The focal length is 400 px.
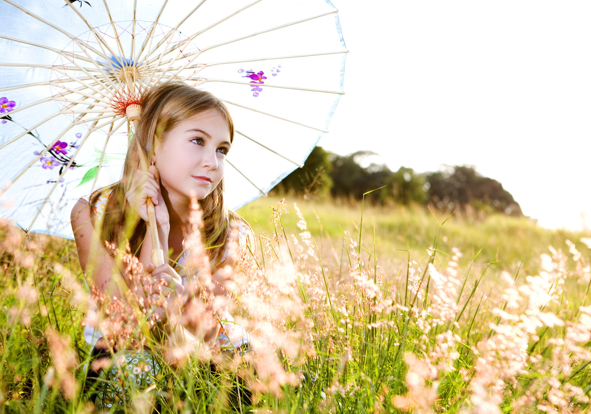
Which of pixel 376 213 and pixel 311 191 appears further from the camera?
pixel 376 213

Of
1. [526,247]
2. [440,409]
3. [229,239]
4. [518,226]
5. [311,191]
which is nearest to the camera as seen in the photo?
[440,409]

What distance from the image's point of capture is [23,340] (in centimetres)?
174

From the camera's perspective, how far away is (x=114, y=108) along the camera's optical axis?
90.6 inches

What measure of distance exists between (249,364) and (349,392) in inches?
15.4

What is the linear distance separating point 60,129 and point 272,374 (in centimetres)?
201

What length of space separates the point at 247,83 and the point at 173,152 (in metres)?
0.70

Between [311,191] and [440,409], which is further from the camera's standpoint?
[311,191]

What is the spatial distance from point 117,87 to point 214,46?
2.04ft

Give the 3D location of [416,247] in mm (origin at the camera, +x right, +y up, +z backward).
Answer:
(2180, -719, -7102)

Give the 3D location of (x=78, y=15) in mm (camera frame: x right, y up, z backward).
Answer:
(-1111, 981, -2021)

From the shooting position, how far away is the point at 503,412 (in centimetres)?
150

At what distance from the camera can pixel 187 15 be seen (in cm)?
218

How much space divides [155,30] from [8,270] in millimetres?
1839

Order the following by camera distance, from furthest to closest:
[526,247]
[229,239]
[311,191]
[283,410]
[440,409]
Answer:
[526,247] > [311,191] > [229,239] > [440,409] > [283,410]

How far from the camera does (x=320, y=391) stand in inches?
56.7

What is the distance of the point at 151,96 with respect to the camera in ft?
7.80

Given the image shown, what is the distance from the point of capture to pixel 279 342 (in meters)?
1.27

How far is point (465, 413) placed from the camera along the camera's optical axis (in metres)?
1.19

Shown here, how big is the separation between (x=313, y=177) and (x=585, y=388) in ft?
8.18

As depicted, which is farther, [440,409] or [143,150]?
[143,150]

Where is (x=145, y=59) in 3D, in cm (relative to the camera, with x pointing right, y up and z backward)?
(-86, 84, -227)

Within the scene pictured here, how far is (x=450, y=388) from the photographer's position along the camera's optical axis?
5.26 feet
